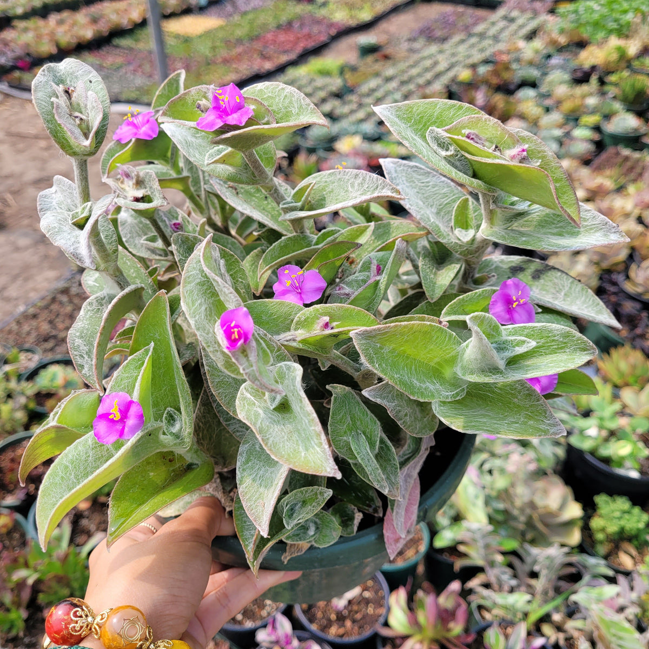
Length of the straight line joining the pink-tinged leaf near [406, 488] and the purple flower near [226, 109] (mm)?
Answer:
249
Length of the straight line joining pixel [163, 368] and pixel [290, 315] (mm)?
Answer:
78
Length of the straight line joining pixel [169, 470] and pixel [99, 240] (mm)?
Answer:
138
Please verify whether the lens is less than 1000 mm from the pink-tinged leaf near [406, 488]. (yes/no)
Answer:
yes
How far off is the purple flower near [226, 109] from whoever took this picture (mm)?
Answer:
464
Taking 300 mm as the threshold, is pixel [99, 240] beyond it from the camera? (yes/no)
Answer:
yes
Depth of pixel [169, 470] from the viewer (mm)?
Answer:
497
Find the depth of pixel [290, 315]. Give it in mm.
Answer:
469
